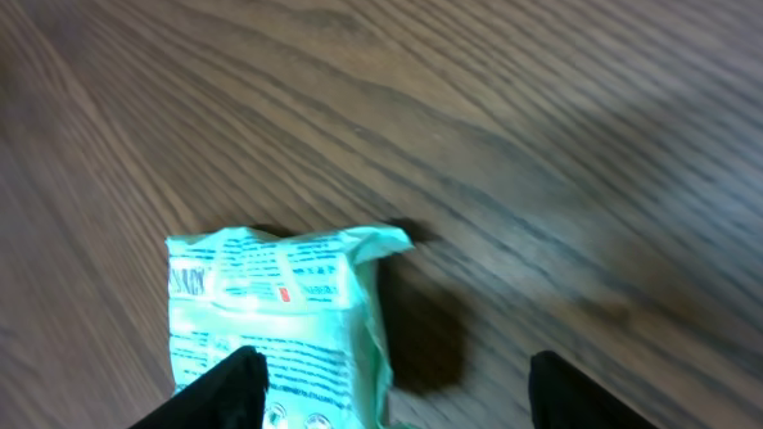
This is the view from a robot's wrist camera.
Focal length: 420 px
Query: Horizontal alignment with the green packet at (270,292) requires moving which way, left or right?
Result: For the green packet at (270,292), it's left.
